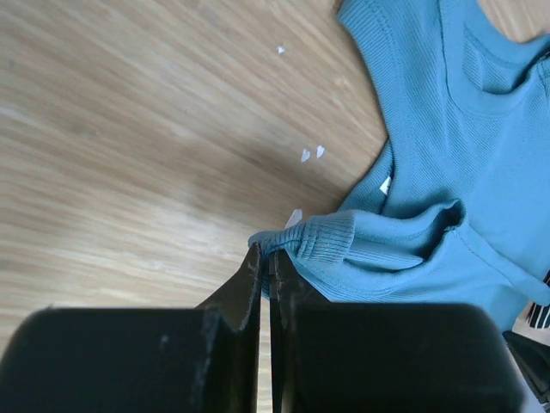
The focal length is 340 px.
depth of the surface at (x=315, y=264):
170 millimeters
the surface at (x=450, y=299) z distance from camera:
341 millimeters
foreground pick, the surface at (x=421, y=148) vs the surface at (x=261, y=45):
The surface at (x=261, y=45)
